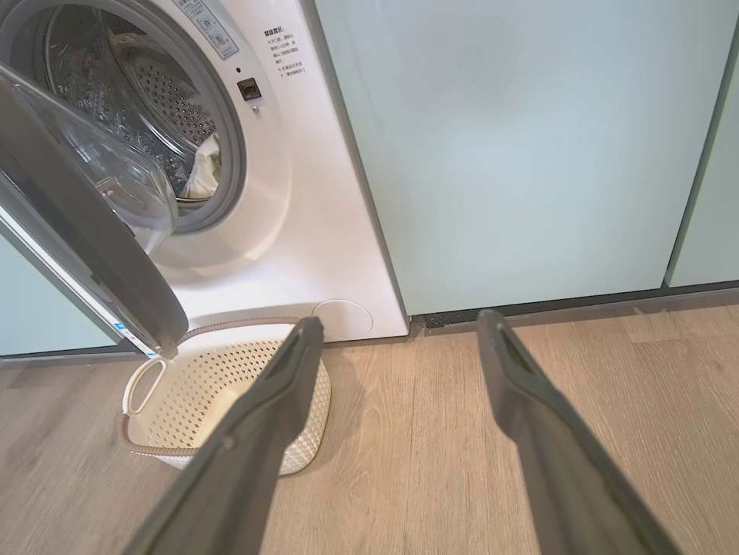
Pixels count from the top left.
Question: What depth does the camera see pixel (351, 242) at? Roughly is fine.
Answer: approximately 558 mm

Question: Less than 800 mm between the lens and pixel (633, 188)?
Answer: yes

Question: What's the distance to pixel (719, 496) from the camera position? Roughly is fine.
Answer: approximately 397 mm

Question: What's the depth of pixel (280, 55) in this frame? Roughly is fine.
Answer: approximately 399 mm

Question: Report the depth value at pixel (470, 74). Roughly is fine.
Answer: approximately 385 mm

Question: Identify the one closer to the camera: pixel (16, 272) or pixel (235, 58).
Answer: pixel (235, 58)

